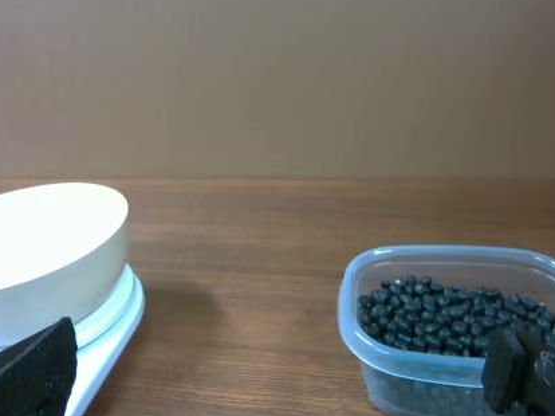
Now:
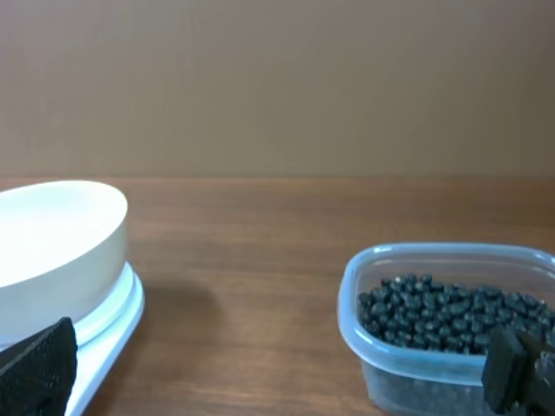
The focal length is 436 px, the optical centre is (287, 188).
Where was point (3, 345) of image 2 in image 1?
[3, 346]
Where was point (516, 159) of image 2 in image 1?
[516, 161]
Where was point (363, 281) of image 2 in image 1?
[363, 283]
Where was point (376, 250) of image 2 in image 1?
[375, 252]
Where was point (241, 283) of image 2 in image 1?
[241, 285]
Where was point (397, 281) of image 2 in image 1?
[397, 283]
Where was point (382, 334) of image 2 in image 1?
[382, 337]
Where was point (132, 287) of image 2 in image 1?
[132, 289]
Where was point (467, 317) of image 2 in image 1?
[466, 319]
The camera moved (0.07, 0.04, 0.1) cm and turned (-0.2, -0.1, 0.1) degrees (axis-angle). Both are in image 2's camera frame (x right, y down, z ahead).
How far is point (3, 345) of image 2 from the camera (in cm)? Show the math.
In image 1: (3, 346)
Lens distortion: small
Corrected for the turn = (3, 346) rotated by (0.2, 0.1, -0.1) degrees = (5, 345)
Disparity in x = 5 - 3 = 2 px, too small to triangulate
Depth by eye ~ 29.7 cm
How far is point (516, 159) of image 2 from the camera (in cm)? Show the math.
In image 1: (516, 161)
Lens distortion: small
Corrected for the turn = (516, 161) rotated by (0.2, 0.1, -0.1) degrees = (517, 159)
Disparity in x = 517 - 516 = 1 px, too small to triangulate
Depth by eye ~ 58.8 cm
